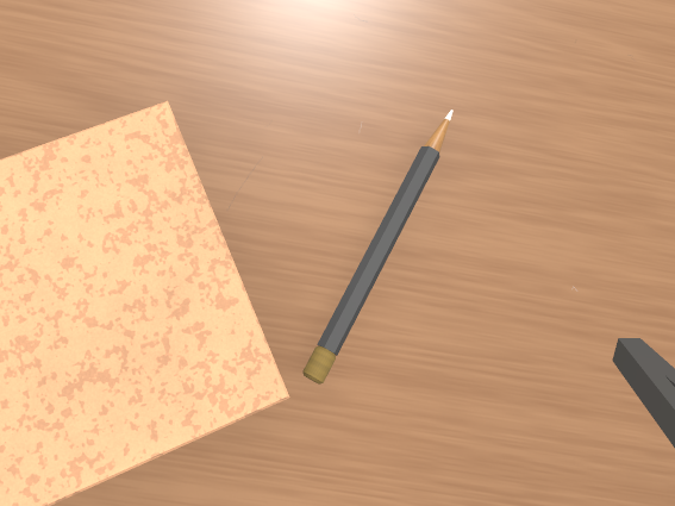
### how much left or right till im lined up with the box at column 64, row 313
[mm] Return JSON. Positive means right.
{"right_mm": -65}

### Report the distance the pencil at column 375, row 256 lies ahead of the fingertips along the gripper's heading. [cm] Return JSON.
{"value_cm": 13.1}

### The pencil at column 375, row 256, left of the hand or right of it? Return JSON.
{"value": "right"}

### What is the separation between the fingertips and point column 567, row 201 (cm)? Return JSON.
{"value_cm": 20.3}

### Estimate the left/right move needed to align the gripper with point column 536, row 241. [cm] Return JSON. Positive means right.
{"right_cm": 10.3}

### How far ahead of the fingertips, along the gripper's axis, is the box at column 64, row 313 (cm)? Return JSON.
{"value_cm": 9.1}

